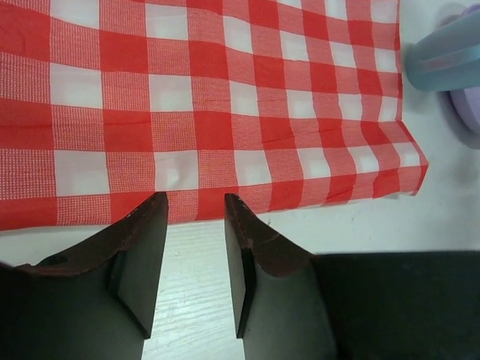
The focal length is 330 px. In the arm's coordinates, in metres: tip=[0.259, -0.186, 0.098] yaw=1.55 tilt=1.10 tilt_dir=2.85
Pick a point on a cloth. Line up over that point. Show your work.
Cloth: at (194, 84)
Where the gripper would land: (151, 204)
Error right in the image ≈ 0.031 m
Error up in the image ≈ 0.089 m
Image right, in the arm's axes = (cos(yaw), sin(yaw)) = (cos(1.55), sin(1.55)) = (0.021, 1.000)
Image up, in the arm's axes = (-sin(yaw), cos(yaw)) = (-1.000, 0.021)
Move = error right × image right + error up × image up = 0.031 × (0.021, 1.000) + 0.089 × (-1.000, 0.021) = (-0.088, 0.033) m
New position = tip + move = (0.259, -0.186) + (-0.088, 0.033) = (0.171, -0.153) m
Length of the move = √((-0.088)² + 0.033²) = 0.094 m
Lined up before the move (within 0.02 m)? 0.094 ≥ 0.02, so no
